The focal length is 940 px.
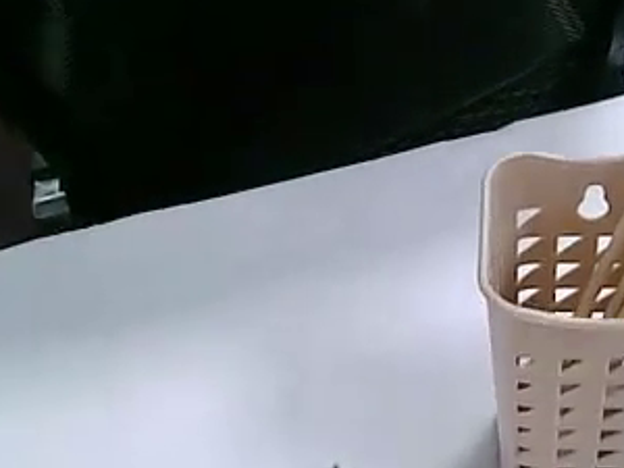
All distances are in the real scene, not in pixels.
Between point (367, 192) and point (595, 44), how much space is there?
1.096ft

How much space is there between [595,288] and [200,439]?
21.2 centimetres

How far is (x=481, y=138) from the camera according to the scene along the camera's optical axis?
578mm

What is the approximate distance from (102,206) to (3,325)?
0.296 meters

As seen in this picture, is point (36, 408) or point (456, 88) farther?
point (456, 88)

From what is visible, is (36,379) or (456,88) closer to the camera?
(36,379)

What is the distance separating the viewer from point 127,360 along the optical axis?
1.653 ft

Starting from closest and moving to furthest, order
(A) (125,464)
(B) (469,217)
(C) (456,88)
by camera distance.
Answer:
(A) (125,464) < (B) (469,217) < (C) (456,88)

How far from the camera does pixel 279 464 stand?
44.2cm

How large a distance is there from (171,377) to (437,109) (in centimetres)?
41.2

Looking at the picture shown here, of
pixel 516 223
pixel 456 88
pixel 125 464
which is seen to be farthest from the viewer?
pixel 456 88

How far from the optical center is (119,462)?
0.460 m

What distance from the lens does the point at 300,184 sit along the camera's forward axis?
57.8 cm

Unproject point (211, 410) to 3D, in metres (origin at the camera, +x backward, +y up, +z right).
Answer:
(-0.472, -0.089, -0.051)

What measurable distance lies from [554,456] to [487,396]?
100 millimetres

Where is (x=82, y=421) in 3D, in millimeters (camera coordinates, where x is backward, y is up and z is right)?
(-482, -95, -116)

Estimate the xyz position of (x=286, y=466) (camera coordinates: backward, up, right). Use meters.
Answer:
(-0.441, -0.110, -0.013)

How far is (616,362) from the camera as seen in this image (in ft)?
0.984

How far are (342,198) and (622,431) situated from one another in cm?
26.7

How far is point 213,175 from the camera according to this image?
82.4 cm

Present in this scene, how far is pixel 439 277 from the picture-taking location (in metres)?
0.504

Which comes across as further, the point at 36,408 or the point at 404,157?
the point at 404,157

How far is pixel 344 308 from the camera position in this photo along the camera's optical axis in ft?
1.646
